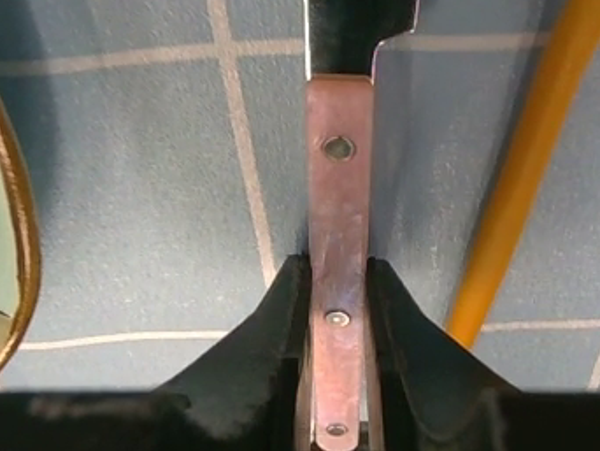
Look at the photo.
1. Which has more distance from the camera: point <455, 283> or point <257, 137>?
Point <455, 283>
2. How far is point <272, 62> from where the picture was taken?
About 11.7 cm
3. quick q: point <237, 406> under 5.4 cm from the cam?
No
